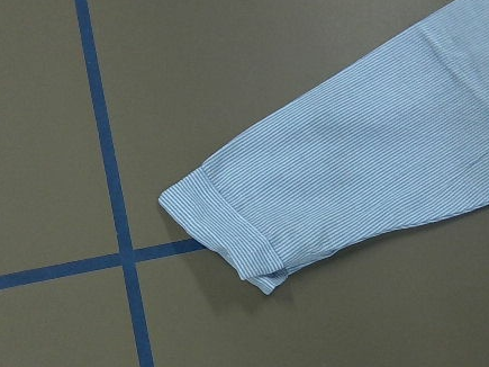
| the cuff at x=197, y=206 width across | 3.6 centimetres |
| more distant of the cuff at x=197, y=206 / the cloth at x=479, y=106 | the cloth |
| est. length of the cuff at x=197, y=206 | 11.2 centimetres |
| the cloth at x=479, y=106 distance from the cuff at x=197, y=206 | 27.0 centimetres |
